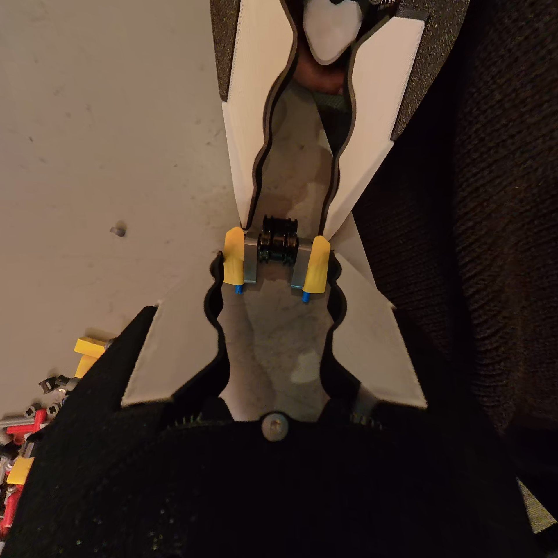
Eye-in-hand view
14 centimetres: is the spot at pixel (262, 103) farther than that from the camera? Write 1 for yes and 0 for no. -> 0
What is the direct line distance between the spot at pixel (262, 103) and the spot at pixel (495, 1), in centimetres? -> Approximately 11.5 centimetres
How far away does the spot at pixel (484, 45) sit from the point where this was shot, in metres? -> Approximately 0.109 metres
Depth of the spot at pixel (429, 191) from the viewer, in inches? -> Approximately 6.1 inches
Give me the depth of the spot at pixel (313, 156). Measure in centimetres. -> Approximately 17.0 centimetres
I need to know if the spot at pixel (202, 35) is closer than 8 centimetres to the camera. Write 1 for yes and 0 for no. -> 0
